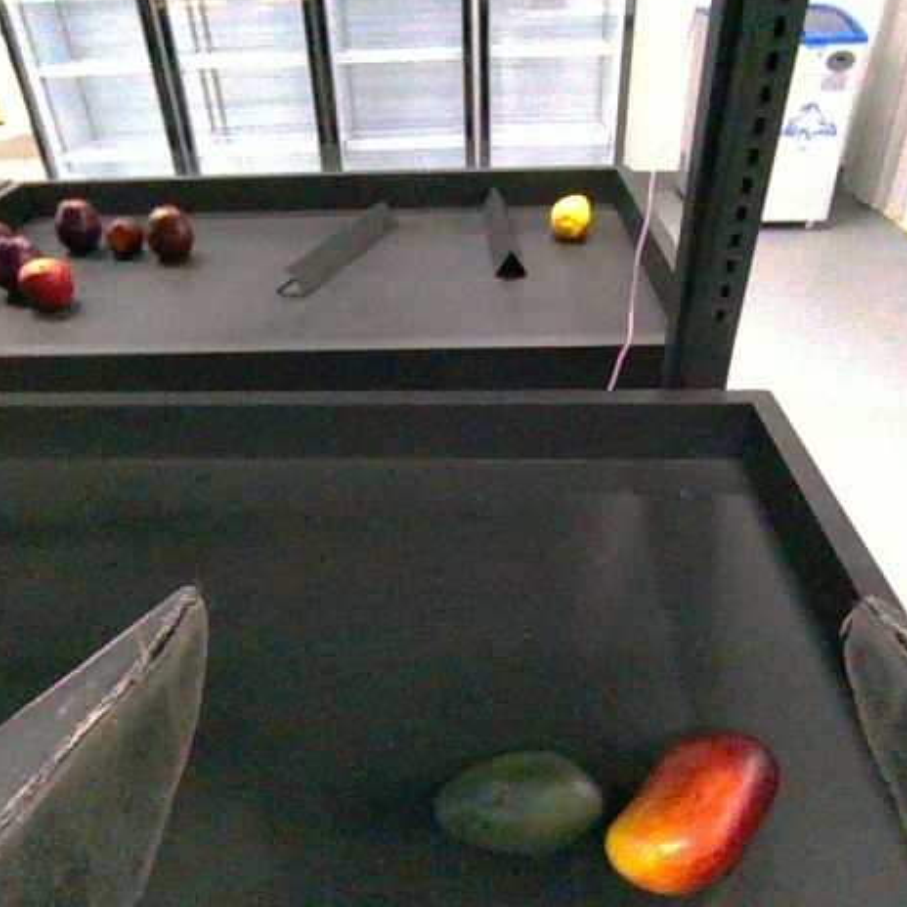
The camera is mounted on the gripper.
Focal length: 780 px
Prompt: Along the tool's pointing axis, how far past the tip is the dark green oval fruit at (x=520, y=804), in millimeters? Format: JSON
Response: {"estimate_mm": 211}

